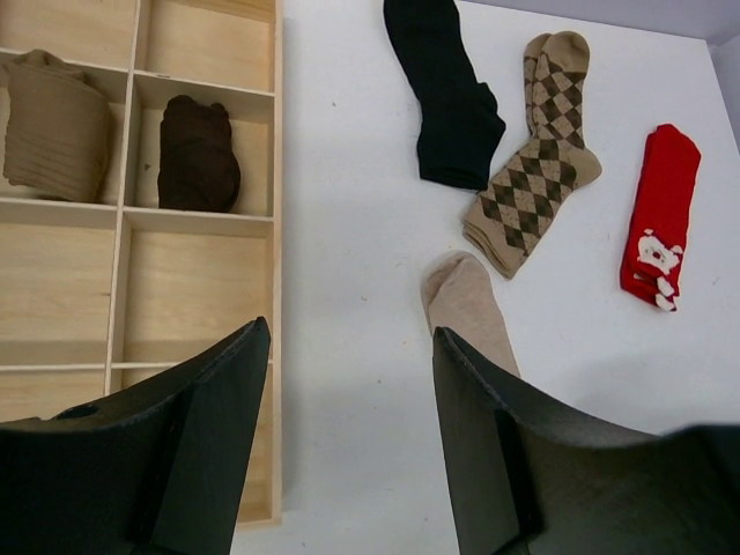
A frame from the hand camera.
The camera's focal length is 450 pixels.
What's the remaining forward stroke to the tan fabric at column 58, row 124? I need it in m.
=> 0.191m
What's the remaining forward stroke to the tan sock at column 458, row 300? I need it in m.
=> 0.186m
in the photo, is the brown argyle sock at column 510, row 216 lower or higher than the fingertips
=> higher
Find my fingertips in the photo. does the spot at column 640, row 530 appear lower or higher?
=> lower
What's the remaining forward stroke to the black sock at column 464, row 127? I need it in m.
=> 0.340m
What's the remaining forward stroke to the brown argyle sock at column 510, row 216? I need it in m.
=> 0.275m
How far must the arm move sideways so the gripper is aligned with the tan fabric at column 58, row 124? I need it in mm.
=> 207mm to the left
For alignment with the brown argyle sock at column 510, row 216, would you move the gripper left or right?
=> right
